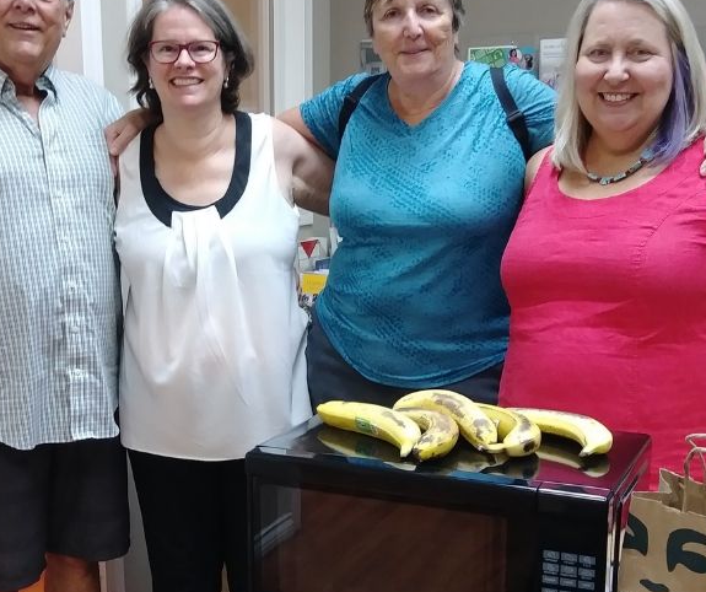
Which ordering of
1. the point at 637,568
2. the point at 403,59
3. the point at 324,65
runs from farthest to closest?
the point at 324,65 > the point at 403,59 > the point at 637,568

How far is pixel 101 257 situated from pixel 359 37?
176cm

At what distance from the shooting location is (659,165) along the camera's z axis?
1482mm

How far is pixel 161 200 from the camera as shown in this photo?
6.02 ft

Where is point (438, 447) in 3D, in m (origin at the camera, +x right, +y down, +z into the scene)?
(0.10, 0.17, 1.11)

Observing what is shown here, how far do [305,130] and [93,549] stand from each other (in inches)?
37.6

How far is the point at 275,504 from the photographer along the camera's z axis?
1.17m

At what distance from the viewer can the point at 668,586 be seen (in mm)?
931

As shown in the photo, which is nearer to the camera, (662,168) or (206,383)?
(662,168)

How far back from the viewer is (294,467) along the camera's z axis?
3.74 feet

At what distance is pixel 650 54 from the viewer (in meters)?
1.47

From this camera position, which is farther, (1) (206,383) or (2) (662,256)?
(1) (206,383)

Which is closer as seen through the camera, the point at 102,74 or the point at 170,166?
the point at 170,166

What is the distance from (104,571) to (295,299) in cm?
96

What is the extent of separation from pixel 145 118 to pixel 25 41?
26cm

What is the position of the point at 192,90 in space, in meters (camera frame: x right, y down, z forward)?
(-0.29, -0.37, 1.81)

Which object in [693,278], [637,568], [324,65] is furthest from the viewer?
[324,65]

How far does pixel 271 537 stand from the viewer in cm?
117

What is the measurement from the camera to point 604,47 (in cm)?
149

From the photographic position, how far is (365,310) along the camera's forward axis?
180 cm

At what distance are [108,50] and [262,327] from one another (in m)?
0.92

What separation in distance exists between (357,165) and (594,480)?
37.4 inches

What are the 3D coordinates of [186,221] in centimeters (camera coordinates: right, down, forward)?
(-30, -13, 178)
